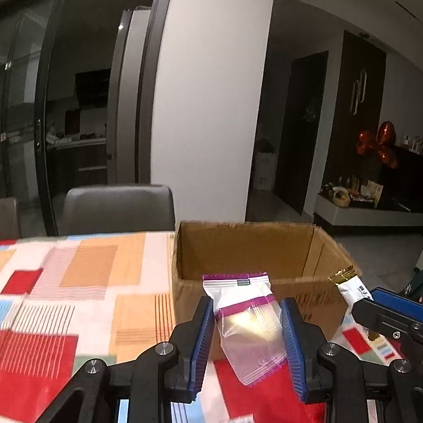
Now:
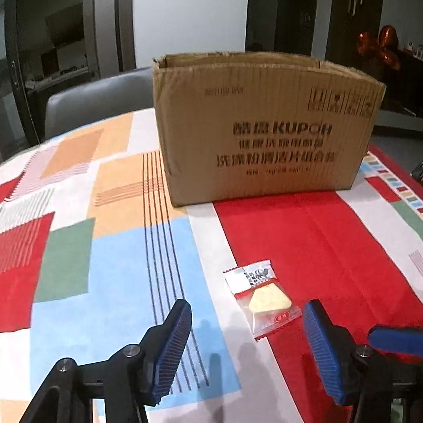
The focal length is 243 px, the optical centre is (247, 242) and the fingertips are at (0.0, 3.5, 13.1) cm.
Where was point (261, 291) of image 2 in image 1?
out of view
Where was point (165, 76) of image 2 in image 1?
[182, 288]
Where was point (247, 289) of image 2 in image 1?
out of view
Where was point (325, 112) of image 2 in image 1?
[307, 307]
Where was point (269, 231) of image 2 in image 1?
[255, 390]
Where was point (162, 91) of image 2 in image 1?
[180, 297]
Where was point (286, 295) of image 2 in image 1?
out of view
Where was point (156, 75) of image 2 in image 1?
[176, 286]
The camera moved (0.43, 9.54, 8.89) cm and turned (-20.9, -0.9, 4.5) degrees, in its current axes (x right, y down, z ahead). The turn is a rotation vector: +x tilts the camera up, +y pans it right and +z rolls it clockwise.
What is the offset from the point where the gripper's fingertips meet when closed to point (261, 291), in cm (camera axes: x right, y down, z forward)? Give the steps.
Same point in image 1: out of view, so can't triangulate
Estimated depth ≈ 18.9 cm
Right of the camera = (x − centre x) × depth / focal length = (261 − 247) × 18.9 / 243 = 1.1 cm
Down from the camera = (y − centre y) × depth / focal length = (291 − 242) × 18.9 / 243 = 3.8 cm
From the fingertips = (right, down, depth) − fingertips = (1.1, 3.8, 18.9) − (0.0, 3.5, 13.1) = (1.1, 0.3, 5.8) cm
Would closing now pinch that exact spot? no
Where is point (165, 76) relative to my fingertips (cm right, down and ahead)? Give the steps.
Same point in image 1: (182, 288)
Lens distortion: too large to triangulate
Estimated depth ≈ 15.1 cm
Right of the camera ≈ -6.5 cm
Down from the camera ≈ -13.2 cm
From the fingertips = (right, down, depth) − fingertips = (-6.5, -13.2, 15.1) − (0.0, 3.5, 13.1) = (-6.5, -16.7, 2.0) cm
Would closing now pinch that exact spot? no
